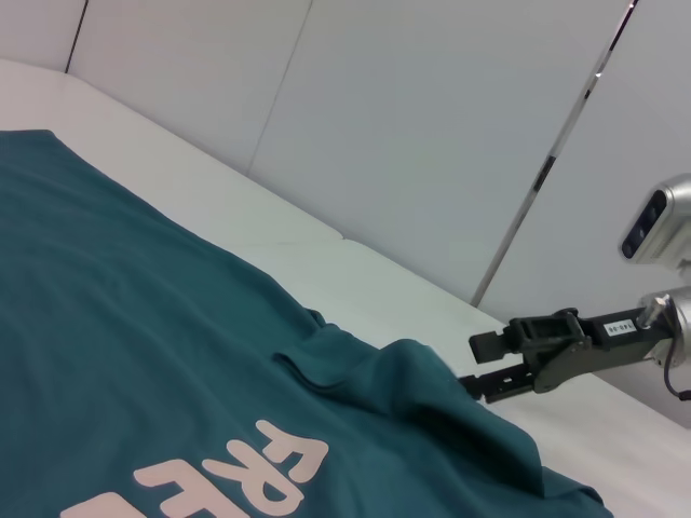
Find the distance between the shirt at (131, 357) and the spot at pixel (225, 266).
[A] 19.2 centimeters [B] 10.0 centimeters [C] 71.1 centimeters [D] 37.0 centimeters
[A] 19.2 centimeters
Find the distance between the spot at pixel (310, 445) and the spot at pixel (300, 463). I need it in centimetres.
2.0 centimeters
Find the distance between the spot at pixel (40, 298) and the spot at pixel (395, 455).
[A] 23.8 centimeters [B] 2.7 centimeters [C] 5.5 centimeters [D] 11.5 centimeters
[A] 23.8 centimeters
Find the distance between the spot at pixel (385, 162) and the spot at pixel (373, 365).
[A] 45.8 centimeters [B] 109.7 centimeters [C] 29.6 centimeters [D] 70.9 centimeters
[A] 45.8 centimeters
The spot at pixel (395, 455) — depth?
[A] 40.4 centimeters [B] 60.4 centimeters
[A] 40.4 centimeters
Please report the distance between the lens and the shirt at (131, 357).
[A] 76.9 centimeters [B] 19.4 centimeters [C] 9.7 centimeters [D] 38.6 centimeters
[D] 38.6 centimeters
